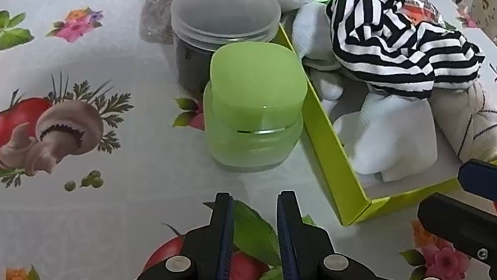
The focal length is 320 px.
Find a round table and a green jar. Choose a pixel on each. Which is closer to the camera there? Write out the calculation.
Round table: pixel (57, 182), depth ≈ 16.6 cm
Green jar: pixel (253, 110), depth ≈ 14.2 cm
Compare the depths: 14.2 < 16.6
Closer to the camera: green jar
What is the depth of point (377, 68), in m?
0.161
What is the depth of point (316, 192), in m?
0.182
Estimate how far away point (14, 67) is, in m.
0.223
